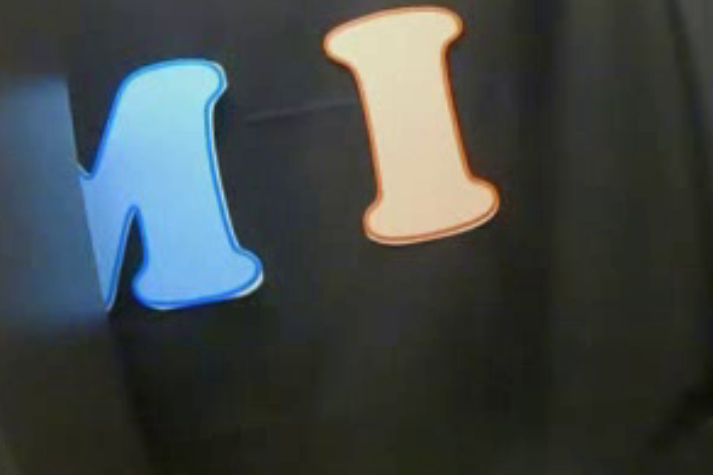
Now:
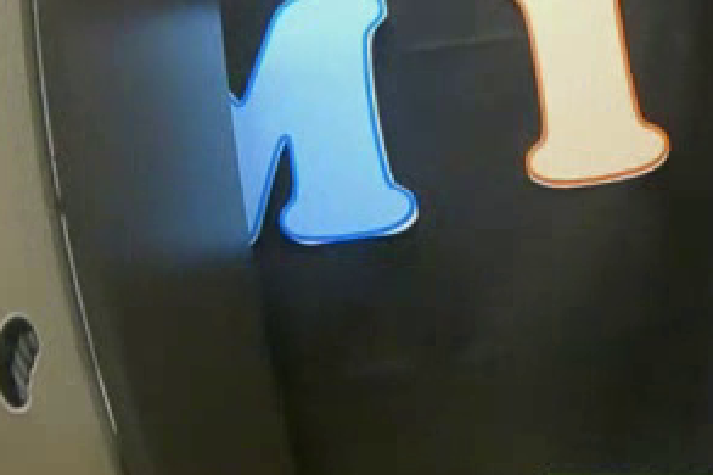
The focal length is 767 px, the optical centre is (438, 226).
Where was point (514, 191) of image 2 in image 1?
[353, 250]
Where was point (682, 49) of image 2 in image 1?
[509, 107]
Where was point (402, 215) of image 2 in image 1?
[248, 278]
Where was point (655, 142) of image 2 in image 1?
[486, 197]
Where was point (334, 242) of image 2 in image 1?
[186, 306]
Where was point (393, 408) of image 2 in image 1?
[253, 459]
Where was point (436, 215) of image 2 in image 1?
[280, 276]
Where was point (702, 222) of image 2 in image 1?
[534, 270]
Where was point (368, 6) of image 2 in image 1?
[209, 77]
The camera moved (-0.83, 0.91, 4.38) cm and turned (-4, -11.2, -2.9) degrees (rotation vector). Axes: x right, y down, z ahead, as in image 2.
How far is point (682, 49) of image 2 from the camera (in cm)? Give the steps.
Match in image 1: (509, 107)
Lens distortion: too large to triangulate
Depth ≈ 77.3 cm
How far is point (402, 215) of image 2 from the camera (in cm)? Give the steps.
Match in image 1: (248, 278)
Lens distortion: too large to triangulate
Depth ≈ 80.3 cm
